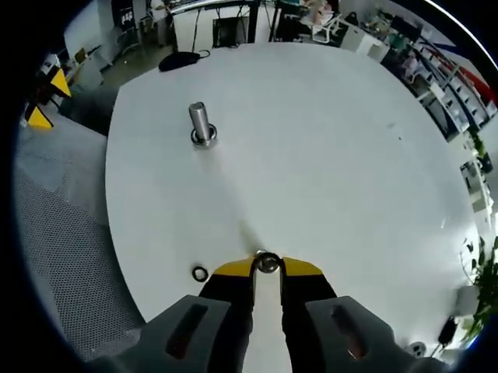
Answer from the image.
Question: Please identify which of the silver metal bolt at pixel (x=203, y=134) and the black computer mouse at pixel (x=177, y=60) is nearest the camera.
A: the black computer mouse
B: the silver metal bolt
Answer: B

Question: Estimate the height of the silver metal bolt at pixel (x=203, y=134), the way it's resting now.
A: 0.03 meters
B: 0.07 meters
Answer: B

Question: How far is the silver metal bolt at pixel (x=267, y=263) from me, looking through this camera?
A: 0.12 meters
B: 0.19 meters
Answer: A

